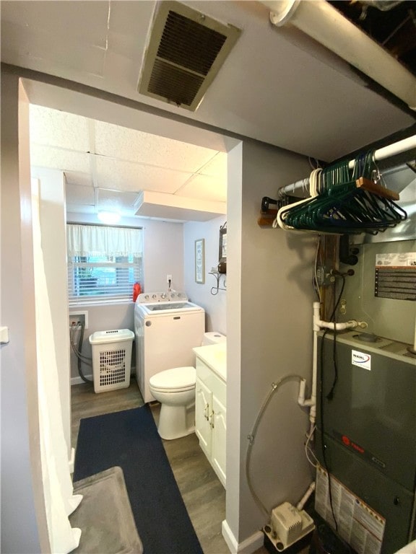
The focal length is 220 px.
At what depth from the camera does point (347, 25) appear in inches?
21.3

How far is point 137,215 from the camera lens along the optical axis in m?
2.56

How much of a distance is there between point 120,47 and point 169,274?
295cm

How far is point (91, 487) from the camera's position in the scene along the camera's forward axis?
1.55 metres

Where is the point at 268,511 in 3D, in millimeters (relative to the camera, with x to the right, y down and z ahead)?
(335, 1307, 1243)

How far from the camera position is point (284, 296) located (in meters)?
1.20

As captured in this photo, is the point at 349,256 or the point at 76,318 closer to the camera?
the point at 349,256

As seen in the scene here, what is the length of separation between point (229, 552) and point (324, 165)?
2210 millimetres

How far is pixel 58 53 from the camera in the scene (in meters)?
0.64

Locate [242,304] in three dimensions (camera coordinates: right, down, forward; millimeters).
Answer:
(166, 131, 1084)

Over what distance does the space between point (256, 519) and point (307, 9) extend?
204cm

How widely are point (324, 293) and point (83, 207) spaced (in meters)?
2.68

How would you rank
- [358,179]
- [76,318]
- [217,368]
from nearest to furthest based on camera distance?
[358,179]
[217,368]
[76,318]

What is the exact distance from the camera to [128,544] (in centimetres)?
123

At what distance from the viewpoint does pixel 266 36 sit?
0.58 meters

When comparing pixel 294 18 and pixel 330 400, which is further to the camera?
pixel 330 400

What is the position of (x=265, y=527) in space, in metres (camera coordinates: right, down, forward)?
(0.31, 1.36, 1.22)

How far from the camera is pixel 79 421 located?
87.4 inches

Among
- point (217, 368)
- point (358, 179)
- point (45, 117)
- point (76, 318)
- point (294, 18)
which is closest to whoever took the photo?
point (294, 18)

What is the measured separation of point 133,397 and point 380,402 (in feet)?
8.28

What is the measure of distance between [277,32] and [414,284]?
1060 millimetres

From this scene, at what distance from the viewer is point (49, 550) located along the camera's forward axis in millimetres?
922

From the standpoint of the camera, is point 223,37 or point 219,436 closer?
point 223,37
